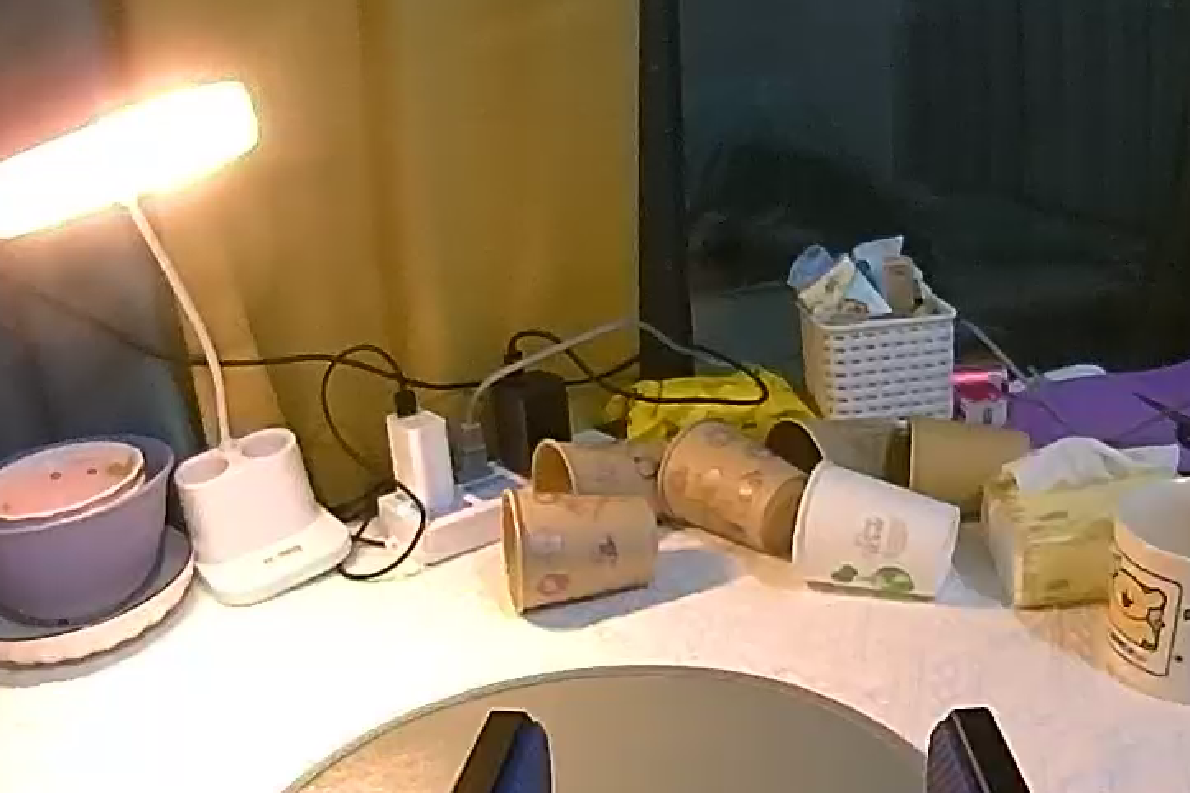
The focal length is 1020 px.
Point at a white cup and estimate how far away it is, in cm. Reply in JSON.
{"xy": [874, 538], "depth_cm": 55.7}
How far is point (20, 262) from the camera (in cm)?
55.8
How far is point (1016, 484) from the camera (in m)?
0.57
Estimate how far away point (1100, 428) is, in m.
0.70
